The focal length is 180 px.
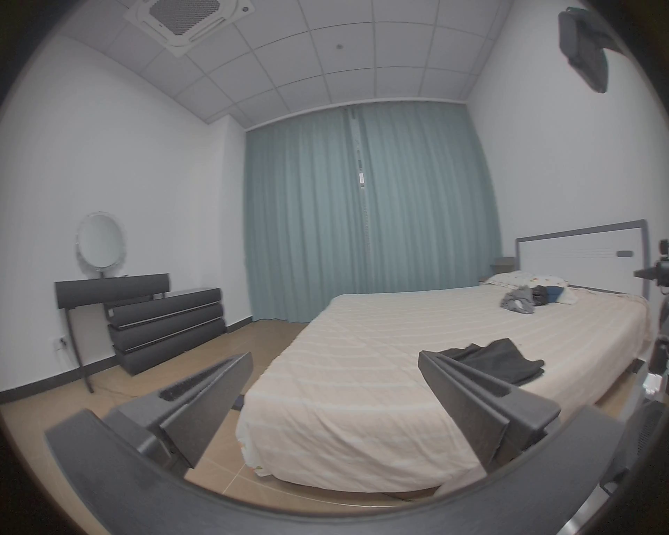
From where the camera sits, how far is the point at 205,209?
1897 mm

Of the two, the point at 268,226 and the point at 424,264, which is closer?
the point at 424,264

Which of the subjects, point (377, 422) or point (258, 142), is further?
point (258, 142)

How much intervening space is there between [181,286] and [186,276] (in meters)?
0.141

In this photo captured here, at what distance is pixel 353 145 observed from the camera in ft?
6.481

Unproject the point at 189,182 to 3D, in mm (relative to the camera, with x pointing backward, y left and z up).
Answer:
(-1751, 1799, 1066)

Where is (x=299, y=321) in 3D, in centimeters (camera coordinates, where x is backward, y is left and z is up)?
(-220.5, 42.2, -67.6)

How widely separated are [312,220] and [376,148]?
1.187 metres

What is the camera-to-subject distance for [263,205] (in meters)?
2.241

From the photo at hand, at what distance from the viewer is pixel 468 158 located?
67.39 inches

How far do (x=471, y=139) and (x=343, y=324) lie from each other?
2.743 m

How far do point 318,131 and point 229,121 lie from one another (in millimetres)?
1291

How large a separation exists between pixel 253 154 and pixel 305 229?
4.781 ft

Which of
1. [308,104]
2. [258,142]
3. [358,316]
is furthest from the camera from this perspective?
[258,142]

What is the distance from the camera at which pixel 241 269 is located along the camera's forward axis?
223.9 cm

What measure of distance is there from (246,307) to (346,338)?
1965 millimetres

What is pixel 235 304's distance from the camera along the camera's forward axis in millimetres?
2058

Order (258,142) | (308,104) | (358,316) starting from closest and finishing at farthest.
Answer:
(358,316) < (308,104) < (258,142)

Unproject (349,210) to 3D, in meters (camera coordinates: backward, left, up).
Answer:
(-2.022, -0.181, 0.657)

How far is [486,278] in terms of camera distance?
1.706 meters

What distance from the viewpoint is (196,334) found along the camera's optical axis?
56.69 inches

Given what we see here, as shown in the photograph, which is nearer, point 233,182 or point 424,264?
point 424,264

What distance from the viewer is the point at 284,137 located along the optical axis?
2.155 meters
